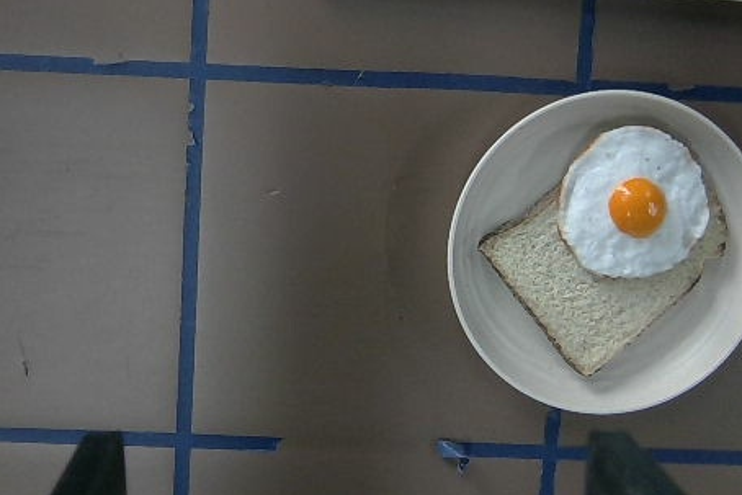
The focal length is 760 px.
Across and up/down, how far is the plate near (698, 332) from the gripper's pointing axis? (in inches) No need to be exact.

10 inches to the right, then 3 inches down

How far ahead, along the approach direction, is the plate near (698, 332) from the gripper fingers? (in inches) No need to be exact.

12 inches

